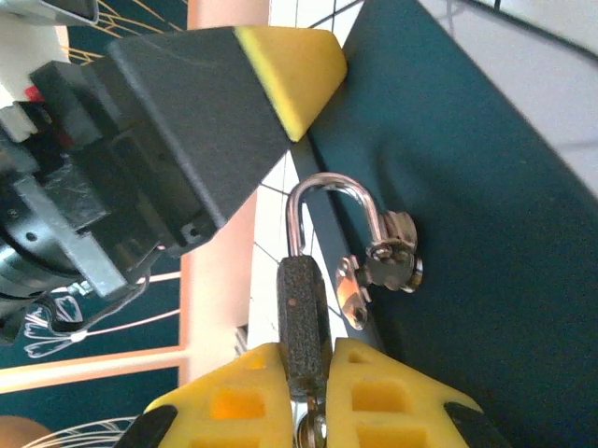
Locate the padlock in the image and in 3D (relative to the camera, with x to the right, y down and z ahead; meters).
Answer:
[301, 309], at (0.001, 0.018, 0.083)

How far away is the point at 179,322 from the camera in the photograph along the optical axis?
2.237 feet

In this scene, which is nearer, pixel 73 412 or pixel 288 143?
pixel 288 143

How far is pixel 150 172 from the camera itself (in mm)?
116

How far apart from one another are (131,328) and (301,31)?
657mm

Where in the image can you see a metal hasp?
[392, 255]

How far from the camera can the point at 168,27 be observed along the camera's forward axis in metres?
0.56

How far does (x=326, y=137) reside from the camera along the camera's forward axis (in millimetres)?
138

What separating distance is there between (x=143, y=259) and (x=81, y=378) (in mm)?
660

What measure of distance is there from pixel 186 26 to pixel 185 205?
55.9 cm

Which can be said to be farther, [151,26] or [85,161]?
[151,26]

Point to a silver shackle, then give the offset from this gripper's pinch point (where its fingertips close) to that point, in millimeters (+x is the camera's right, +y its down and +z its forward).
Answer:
(327, 178), offset (6, -49, 13)

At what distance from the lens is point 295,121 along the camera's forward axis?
0.358ft

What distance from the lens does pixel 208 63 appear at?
0.10m

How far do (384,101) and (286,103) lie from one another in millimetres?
28

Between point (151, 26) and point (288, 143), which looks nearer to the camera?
point (288, 143)

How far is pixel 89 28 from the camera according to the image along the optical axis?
522 millimetres

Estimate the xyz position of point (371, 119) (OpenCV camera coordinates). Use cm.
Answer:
(2.2, -3.2, 11.0)

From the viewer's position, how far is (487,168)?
73 mm

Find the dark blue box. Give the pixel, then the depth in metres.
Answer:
(486, 234), 0.073 metres

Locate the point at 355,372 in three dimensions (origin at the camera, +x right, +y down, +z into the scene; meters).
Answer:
(0.011, 0.029, 0.073)
